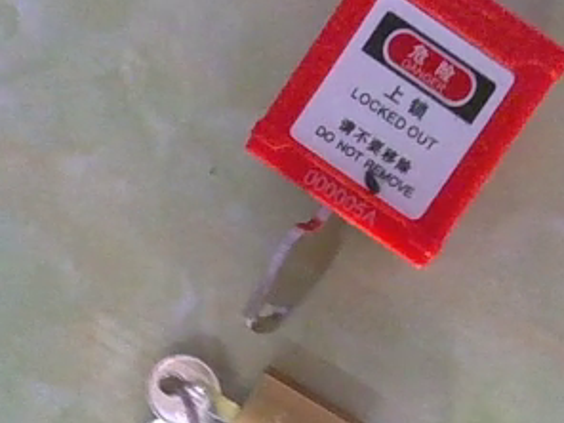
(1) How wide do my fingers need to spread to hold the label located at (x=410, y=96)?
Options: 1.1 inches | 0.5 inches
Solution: 1.1 inches
